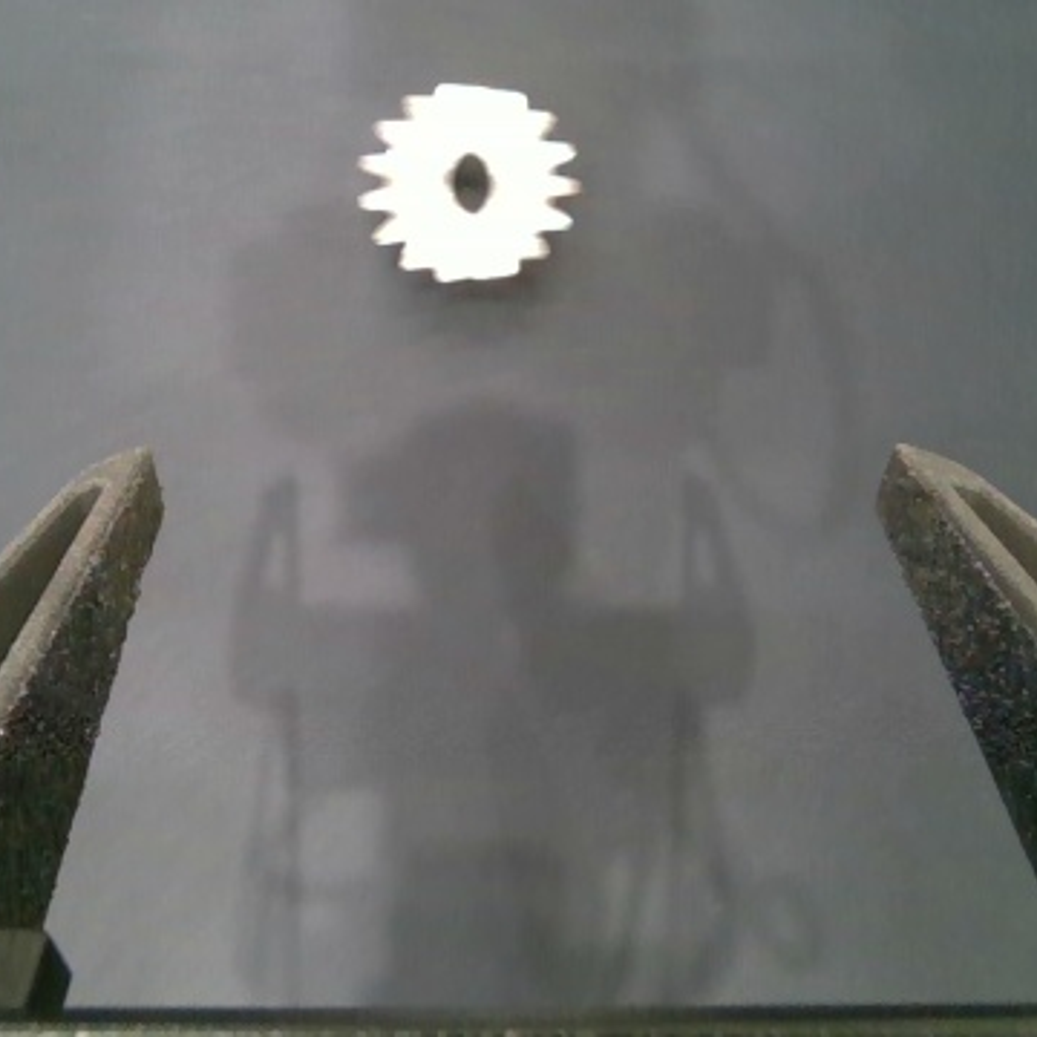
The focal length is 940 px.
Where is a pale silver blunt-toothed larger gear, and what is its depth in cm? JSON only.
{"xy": [482, 125], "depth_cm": 20.1}
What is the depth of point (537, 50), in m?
0.225
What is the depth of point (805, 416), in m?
0.234
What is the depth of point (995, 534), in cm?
10.8
